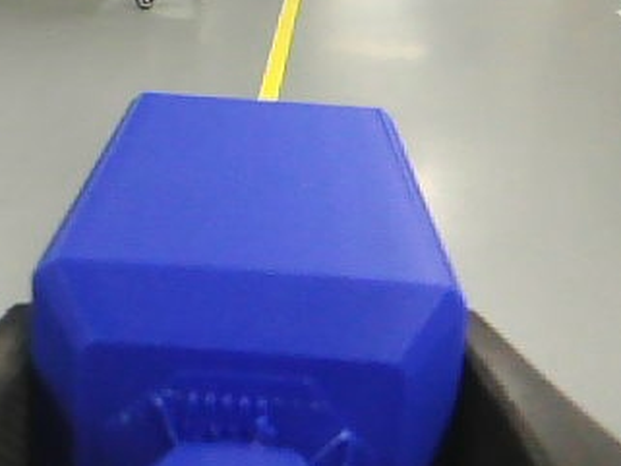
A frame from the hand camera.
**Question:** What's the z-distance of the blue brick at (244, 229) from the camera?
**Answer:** Approx. 111 millimeters

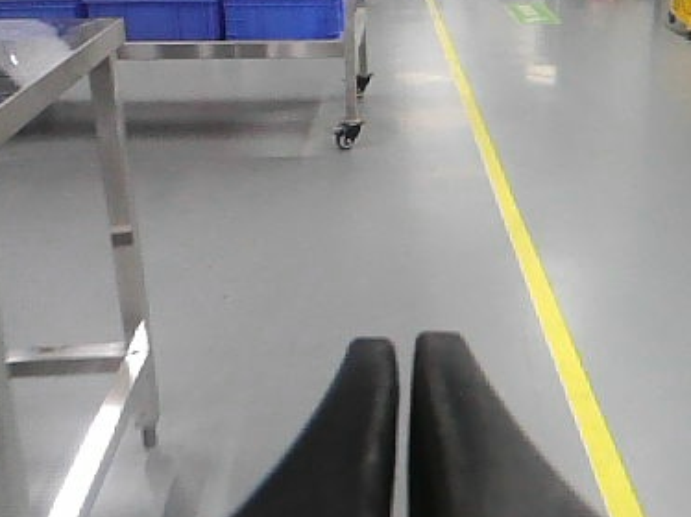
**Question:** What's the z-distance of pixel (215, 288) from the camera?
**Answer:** Approx. 2177 millimeters

